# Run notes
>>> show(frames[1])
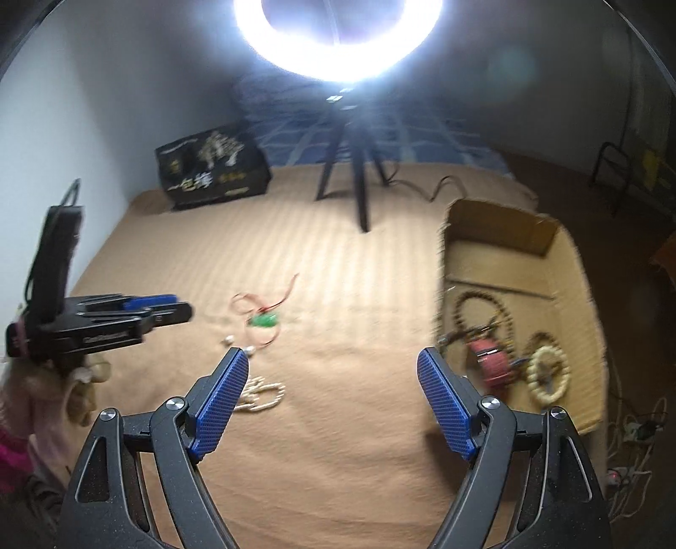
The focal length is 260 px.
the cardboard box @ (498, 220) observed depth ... 27.9 centimetres
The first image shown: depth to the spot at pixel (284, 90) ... 86.7 centimetres
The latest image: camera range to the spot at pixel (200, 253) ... 38.8 centimetres
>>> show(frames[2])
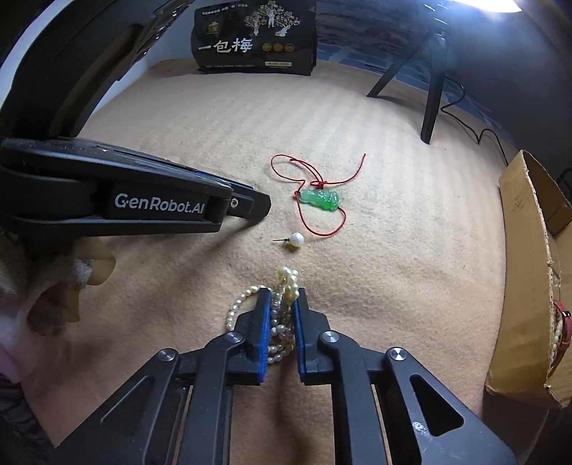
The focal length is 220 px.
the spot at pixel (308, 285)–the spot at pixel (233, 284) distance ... 4.5 centimetres
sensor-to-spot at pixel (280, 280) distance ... 12.7 centimetres
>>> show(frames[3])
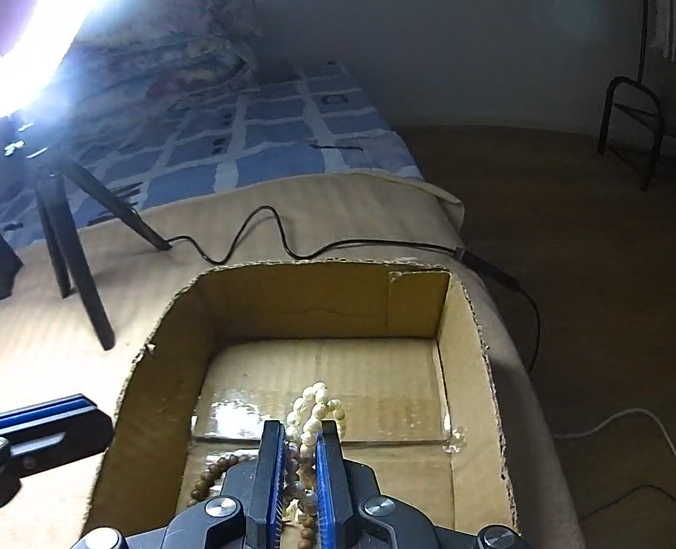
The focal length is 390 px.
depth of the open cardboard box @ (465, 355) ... 19.6 centimetres
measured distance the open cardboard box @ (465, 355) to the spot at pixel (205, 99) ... 97.5 centimetres
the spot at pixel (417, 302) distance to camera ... 23.7 centimetres
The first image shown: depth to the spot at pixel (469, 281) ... 27.2 centimetres
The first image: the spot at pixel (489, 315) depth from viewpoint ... 24.3 centimetres
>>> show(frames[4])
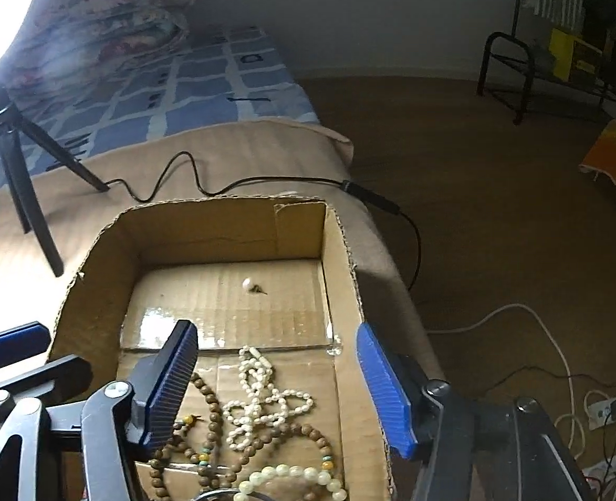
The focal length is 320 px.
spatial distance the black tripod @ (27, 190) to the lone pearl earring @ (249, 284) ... 24.3 centimetres
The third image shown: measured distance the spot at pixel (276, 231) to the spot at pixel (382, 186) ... 13.8 centimetres
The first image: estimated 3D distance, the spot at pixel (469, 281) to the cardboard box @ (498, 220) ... 9.7 centimetres
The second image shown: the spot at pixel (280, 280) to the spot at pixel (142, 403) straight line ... 9.8 centimetres
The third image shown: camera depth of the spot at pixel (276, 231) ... 38.0 centimetres
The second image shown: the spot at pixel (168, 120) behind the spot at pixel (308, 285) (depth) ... 11.1 centimetres
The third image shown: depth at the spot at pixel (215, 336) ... 25.6 centimetres
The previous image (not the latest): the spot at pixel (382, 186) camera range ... 43.7 centimetres
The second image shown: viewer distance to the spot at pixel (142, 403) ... 4.2 centimetres
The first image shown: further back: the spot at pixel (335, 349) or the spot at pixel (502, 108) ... The spot at pixel (502, 108)
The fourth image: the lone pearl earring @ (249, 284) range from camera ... 23.9 centimetres
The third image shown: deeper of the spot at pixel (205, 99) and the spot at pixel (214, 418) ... The spot at pixel (205, 99)
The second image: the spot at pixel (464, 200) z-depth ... 16.0 centimetres
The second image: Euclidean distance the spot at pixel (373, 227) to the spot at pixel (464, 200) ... 12.1 centimetres
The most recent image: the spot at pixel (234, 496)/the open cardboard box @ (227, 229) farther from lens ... The open cardboard box @ (227, 229)
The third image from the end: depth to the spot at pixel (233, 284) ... 12.9 centimetres
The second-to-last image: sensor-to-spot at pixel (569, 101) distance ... 139.1 centimetres
